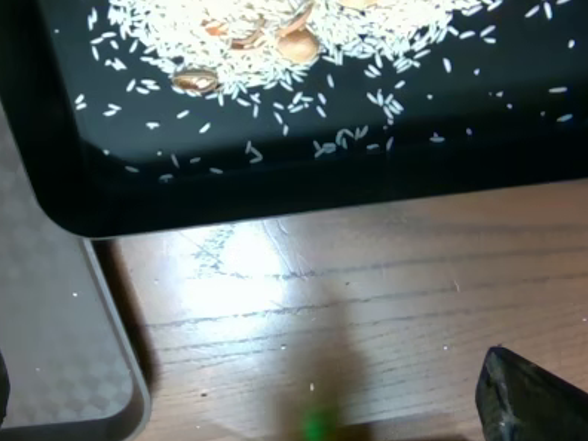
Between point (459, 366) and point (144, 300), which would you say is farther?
point (459, 366)

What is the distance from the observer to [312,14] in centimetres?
20.7

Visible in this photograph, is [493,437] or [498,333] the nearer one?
[493,437]

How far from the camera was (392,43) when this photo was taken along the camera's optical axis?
214mm

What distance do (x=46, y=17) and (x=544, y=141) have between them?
233 millimetres

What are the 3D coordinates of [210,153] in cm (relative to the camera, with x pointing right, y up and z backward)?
(-4.2, 3.3, -23.4)

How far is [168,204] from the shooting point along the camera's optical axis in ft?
0.74

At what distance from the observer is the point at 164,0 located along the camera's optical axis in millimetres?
203

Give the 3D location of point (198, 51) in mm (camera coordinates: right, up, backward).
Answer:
(-43, 76, -212)

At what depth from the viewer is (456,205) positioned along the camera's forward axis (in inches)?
9.96

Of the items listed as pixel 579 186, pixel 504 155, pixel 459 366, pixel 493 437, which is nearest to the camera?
pixel 493 437

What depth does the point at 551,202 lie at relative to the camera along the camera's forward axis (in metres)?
0.25

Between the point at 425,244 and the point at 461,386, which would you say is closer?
the point at 425,244

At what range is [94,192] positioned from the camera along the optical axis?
0.23 m

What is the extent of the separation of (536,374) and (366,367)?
0.22 meters

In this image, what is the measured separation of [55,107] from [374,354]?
8.70 inches

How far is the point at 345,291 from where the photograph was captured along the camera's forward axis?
27.4cm

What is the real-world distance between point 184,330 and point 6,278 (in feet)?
0.35

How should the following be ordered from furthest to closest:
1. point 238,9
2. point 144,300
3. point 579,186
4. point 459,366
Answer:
point 459,366 > point 144,300 > point 579,186 > point 238,9

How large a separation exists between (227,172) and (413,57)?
100 millimetres

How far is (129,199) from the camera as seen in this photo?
23.3 cm

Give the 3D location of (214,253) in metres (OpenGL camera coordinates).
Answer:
(-0.044, -0.018, -0.262)

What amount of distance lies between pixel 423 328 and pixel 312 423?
0.10 meters
